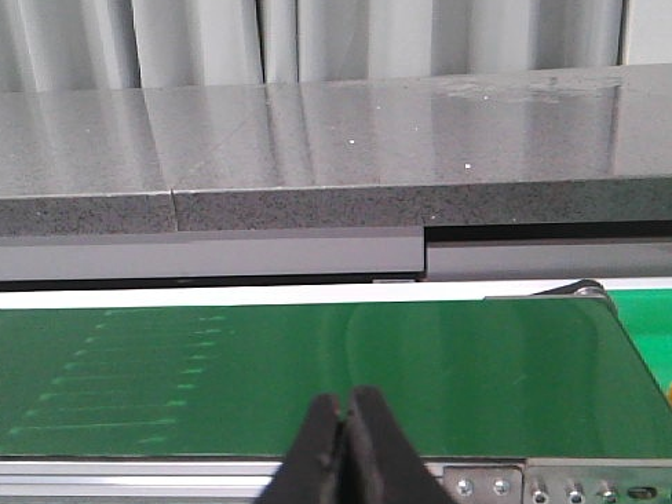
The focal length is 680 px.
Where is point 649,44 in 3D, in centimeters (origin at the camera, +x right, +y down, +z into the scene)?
(51.3, -33.9, 112.1)

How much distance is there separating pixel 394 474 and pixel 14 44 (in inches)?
53.71

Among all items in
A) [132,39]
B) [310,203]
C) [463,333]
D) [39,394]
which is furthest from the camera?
[132,39]

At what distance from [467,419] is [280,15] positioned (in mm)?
963

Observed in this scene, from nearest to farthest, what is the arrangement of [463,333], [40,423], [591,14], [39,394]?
[40,423], [39,394], [463,333], [591,14]

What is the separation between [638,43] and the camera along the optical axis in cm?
112.3

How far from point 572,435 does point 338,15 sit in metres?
0.990

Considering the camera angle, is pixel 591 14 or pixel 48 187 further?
pixel 591 14

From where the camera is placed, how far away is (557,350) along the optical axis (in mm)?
372

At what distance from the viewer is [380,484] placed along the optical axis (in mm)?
82

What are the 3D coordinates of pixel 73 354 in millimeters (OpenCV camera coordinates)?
(-153, 60, 397)

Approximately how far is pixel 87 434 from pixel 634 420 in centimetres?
25.6

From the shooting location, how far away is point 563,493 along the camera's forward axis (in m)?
0.288

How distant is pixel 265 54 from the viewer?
3.896ft

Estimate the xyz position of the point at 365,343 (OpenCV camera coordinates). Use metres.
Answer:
(0.017, 0.053, 0.390)

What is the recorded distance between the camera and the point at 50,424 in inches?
13.21

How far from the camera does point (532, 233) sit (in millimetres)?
610

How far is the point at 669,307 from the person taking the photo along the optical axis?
499 mm

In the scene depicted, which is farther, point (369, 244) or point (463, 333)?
point (369, 244)

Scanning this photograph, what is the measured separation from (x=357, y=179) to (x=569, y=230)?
0.194 meters

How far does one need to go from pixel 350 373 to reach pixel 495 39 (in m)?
0.944

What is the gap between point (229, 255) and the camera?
24.80 inches

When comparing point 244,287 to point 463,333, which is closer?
point 463,333
